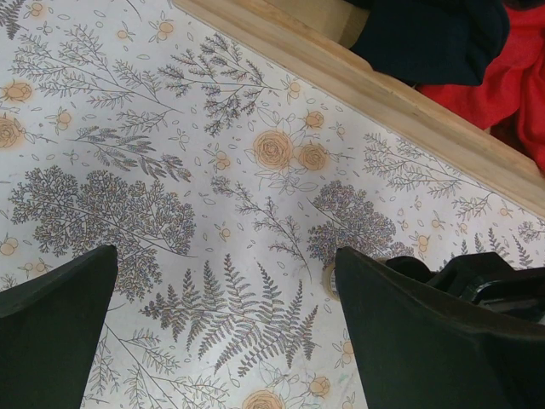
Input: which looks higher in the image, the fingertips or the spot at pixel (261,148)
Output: the spot at pixel (261,148)
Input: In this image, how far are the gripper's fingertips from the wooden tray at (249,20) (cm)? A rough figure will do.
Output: 26
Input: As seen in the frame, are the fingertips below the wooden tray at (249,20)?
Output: yes
